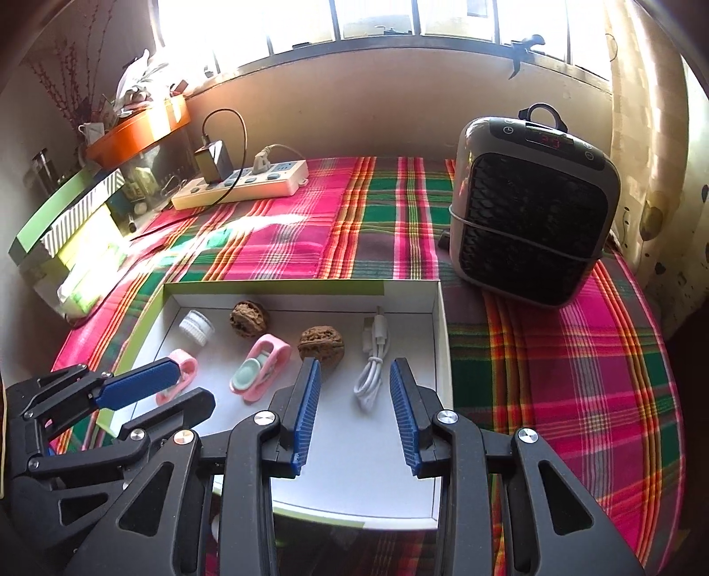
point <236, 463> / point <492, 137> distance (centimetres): 18.8
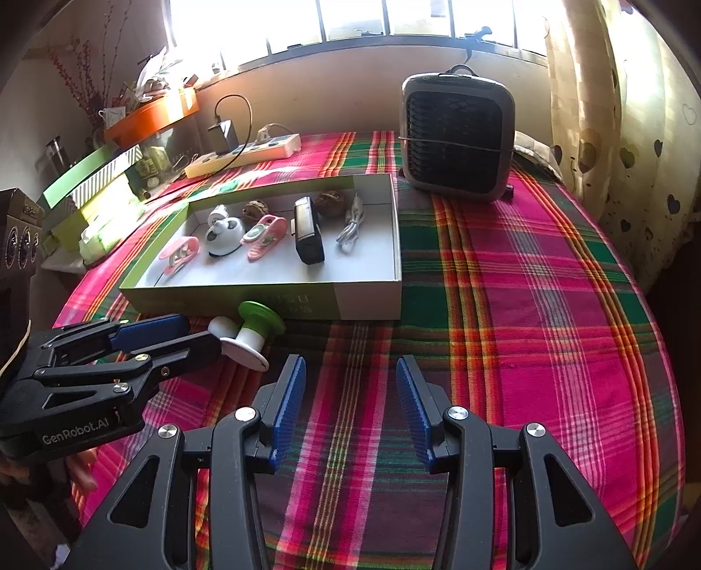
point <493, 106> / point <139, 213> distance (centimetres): 55.7
